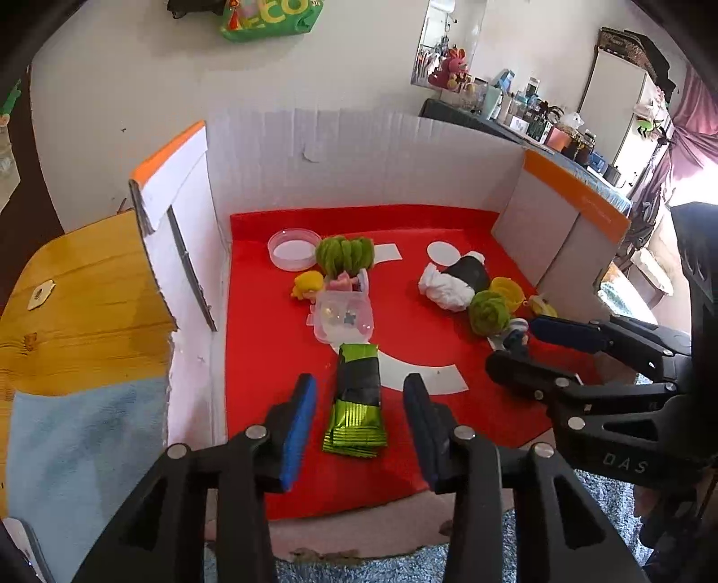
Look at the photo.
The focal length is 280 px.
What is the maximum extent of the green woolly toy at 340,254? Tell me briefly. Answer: 3.9 cm or so.
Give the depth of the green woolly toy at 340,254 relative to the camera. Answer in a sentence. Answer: I'd say 17.9 cm.
